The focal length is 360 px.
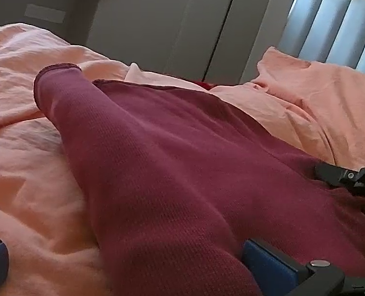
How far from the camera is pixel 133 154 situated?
164mm

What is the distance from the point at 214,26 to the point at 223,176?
197.3 cm

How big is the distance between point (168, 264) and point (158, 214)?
0.079ft

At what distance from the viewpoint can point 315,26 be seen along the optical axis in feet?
4.91

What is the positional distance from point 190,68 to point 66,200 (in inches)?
77.09

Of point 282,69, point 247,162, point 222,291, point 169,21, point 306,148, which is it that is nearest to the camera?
point 222,291

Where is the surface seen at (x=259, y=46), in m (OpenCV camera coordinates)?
(0.488, -0.626, 2.170)

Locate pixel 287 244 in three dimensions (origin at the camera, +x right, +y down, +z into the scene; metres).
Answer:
(0.054, 0.048, 0.174)

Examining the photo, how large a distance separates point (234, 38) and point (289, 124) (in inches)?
66.75

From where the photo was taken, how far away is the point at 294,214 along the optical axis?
19.8 cm

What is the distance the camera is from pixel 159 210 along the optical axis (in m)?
0.14

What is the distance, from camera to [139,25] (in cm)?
182.5

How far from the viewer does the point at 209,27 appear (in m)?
2.02

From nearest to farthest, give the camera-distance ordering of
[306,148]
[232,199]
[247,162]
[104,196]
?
[104,196], [232,199], [247,162], [306,148]

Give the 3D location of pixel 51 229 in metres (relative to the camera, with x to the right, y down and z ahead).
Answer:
(-0.065, 0.041, 0.170)

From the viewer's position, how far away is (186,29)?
1963mm

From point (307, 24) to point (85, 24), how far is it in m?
1.11

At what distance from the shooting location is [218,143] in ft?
0.80

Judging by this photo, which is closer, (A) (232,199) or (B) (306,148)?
(A) (232,199)

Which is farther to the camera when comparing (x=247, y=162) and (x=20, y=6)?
(x=20, y=6)

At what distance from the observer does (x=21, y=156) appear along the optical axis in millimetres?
229

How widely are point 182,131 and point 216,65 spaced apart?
1992 mm
